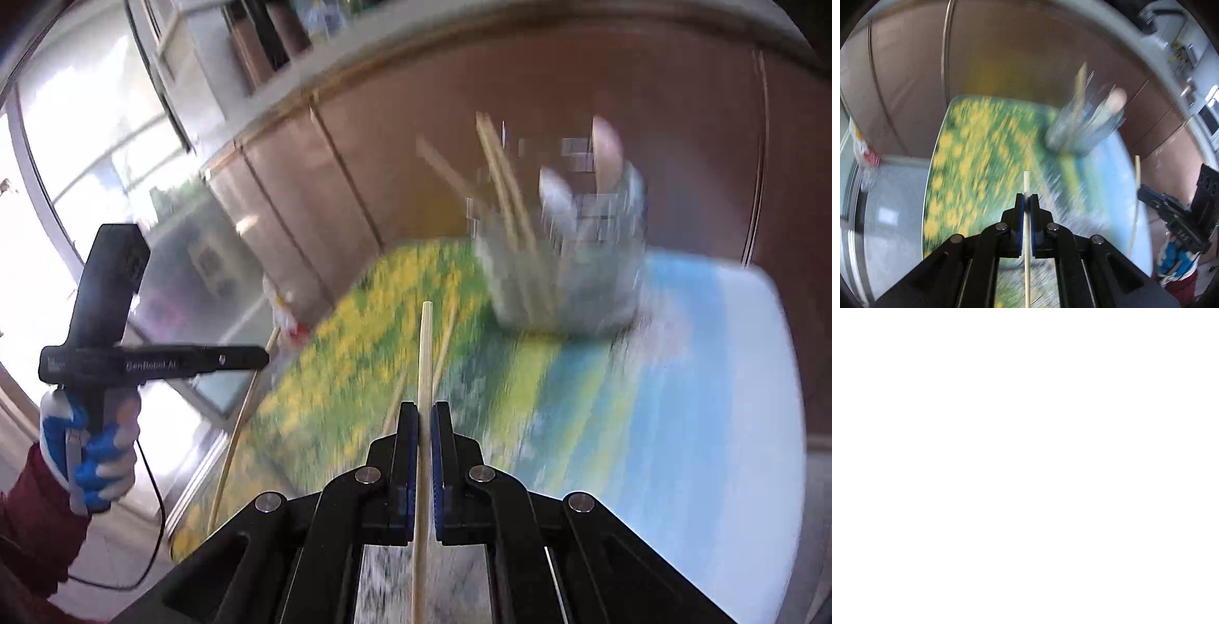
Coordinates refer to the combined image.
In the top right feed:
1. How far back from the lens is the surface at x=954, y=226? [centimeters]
The depth is 19.8 cm.
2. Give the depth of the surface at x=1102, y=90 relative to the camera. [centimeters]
I'd say 36.0 cm.
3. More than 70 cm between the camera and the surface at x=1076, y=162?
No.
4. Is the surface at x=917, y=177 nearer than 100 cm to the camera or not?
Yes.
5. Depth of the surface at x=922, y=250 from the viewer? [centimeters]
Roughly 15.5 cm from the viewpoint.
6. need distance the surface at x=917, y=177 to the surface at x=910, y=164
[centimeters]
~8.0 cm
